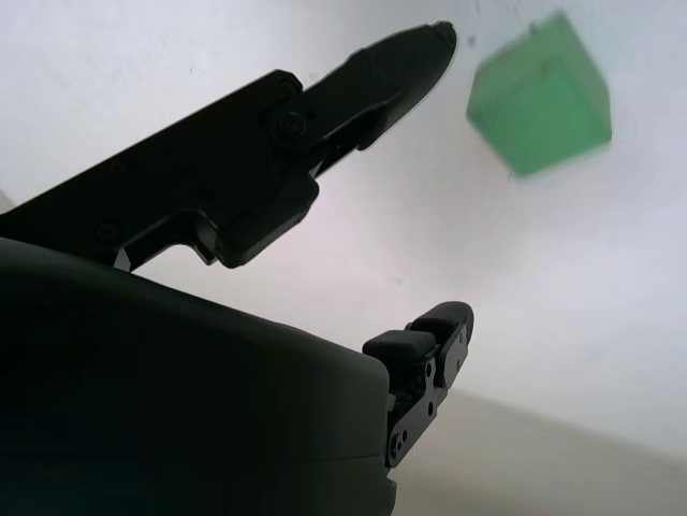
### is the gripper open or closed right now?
the gripper is open.

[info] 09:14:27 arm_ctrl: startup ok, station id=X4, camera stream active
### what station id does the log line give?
station id X4

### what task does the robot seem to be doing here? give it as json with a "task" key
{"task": "reaching for a green block, probably to pick it up"}

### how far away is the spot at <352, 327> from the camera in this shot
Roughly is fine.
23 inches

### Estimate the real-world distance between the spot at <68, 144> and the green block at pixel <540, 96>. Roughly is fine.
19 inches

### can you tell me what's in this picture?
a black robot gripper is held over a whitish surface with a slightly blurry green block on it.

